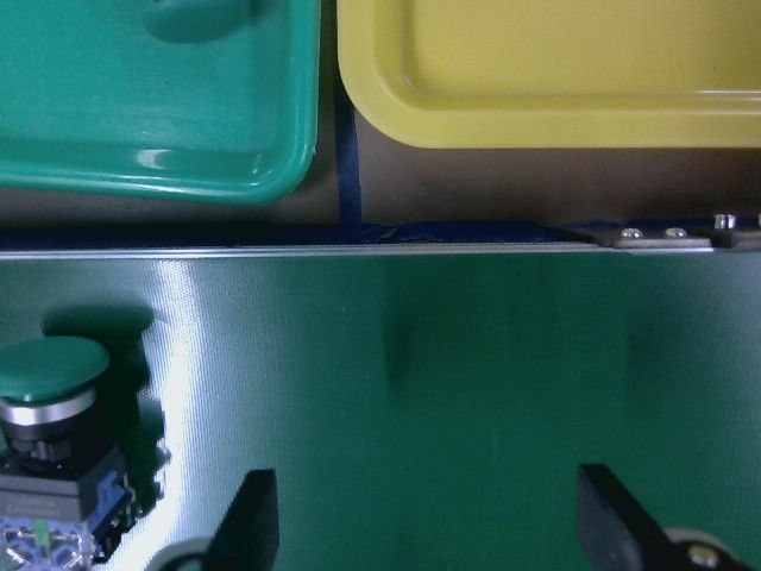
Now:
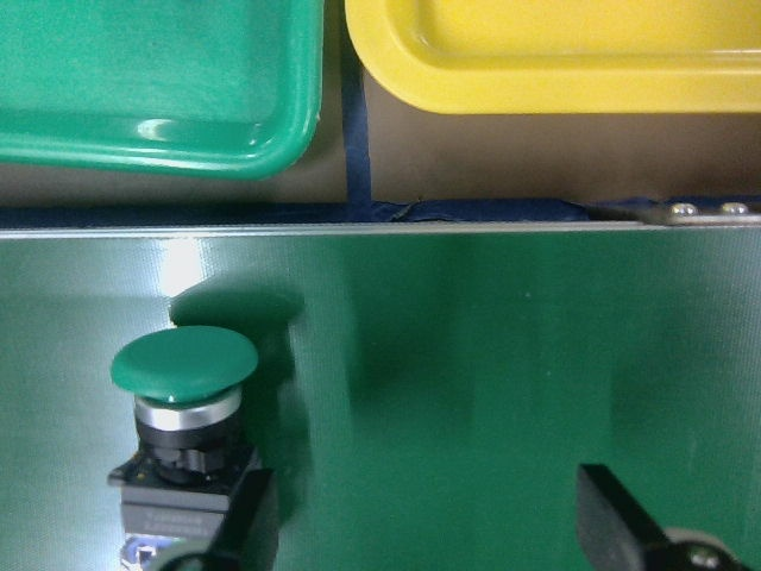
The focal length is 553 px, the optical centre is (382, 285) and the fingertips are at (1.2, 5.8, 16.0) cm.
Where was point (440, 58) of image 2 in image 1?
[423, 100]
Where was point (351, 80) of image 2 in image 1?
[344, 117]
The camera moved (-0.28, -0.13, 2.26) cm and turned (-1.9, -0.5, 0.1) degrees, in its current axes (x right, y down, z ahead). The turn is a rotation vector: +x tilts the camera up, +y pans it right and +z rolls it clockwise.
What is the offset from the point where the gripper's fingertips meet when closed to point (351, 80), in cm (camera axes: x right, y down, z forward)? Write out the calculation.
Match in image 1: (344, 117)
Lens distortion: small
With the camera's turn undone = (344, 117) rotated by (1.9, 0.5, -0.1) degrees = (348, 97)
Shift in y = 97 - 80 = 17 px
Pixels from centre = 97 - 285 = -188 px
Depth = (focal length * move down - pixels from centre * move ahead) / shift = (553 * (-0.13) - (-188) * 2.26) / 17 = (-71.89 - (-424.88)) / 17 = 352.99 / 17 = 20.8 cm
Right of the camera = (x - centre x) * depth / focal length = (351 - 382) * 20.8 / 553 = -1.2 cm
Down from the camera = (y - centre y) * depth / focal length = (80 - 285) * 20.8 / 553 = -7.7 cm
From the fingertips = (right, down, depth) - fingertips = (-1.2, -7.7, 20.8) - (1.2, 5.8, 16.0) = (-2.4, -13.5, 4.8) cm
Is that point where the fingertips would close? no
